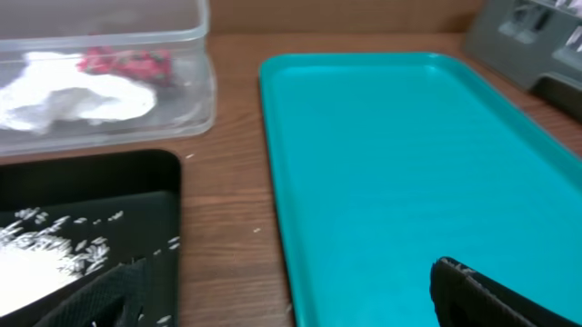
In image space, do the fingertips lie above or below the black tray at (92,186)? below
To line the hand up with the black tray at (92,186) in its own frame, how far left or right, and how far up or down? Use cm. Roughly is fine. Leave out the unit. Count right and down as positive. -16, 5
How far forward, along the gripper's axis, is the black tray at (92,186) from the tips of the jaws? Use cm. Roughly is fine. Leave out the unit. 13
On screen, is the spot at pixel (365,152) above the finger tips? yes
